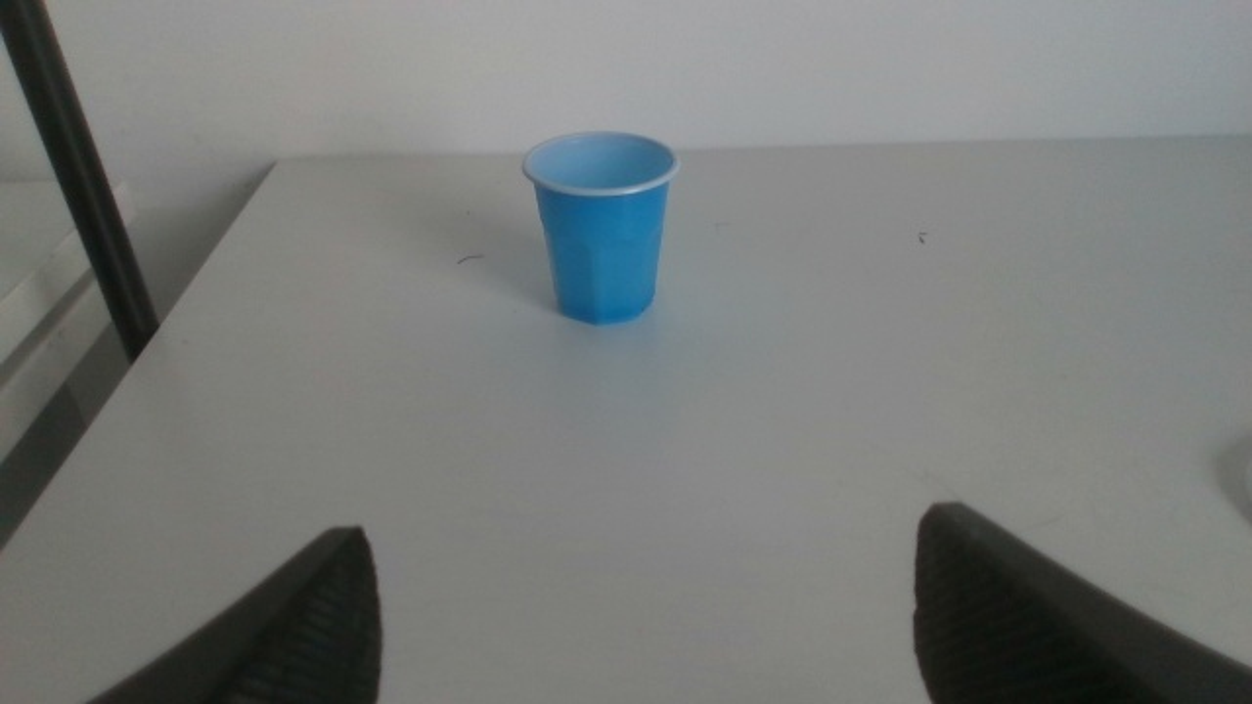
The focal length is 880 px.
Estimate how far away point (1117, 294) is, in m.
0.463
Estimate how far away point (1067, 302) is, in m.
0.456
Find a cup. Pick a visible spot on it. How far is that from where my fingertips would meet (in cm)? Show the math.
Where the fingertips would meet: at (663, 569), depth ~ 11.9 cm
Cup: at (601, 173), depth ~ 44.7 cm
Forward = object depth - fingertip depth = 44.7 - 11.9 = 32.8 cm
Right of the fingertips ~ -2.1 cm
Down from the fingertips ~ -12.1 cm
Straight-line distance = sqrt(forward**2 + right**2 + down**2) = sqrt(32.8**2 + (-2.1)**2 + (-12.1)**2) = 35.0 cm
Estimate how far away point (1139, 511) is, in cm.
32.7
